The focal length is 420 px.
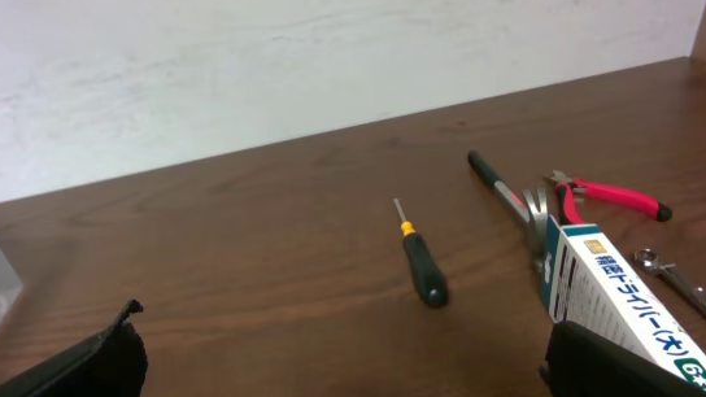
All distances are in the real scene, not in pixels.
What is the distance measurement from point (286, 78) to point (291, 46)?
0.044 meters

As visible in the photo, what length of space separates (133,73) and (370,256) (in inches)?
16.06

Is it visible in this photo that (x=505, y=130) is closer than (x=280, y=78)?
Yes

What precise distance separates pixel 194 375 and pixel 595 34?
64.6cm

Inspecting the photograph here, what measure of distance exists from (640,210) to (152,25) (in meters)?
0.563

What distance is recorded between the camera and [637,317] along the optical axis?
19.4cm

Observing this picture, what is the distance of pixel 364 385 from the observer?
26.9cm

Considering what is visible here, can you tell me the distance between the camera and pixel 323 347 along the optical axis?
0.299m

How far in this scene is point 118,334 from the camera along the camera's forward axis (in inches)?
3.36

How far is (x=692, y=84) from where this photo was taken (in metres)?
0.551

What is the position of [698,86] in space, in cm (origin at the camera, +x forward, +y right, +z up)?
(54.4, 43.9, 14.3)

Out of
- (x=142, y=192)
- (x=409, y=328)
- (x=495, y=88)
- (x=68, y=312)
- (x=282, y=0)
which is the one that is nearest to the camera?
(x=409, y=328)

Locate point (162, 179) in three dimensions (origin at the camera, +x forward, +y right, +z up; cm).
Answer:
(57.7, -26.5, 2.6)

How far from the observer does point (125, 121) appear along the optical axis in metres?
0.574

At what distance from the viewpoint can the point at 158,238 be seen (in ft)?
1.489

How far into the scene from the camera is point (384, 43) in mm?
563

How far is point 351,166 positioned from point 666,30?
1.623 feet

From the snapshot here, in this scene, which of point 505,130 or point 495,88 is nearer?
point 505,130

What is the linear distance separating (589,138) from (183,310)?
0.461 metres

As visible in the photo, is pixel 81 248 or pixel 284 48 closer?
pixel 81 248

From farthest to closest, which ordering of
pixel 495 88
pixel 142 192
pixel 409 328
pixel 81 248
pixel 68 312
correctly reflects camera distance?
pixel 495 88 > pixel 142 192 > pixel 81 248 > pixel 68 312 > pixel 409 328

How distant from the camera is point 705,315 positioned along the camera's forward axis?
10.63 inches

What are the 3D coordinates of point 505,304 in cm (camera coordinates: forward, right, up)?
(30.6, 11.0, -7.6)
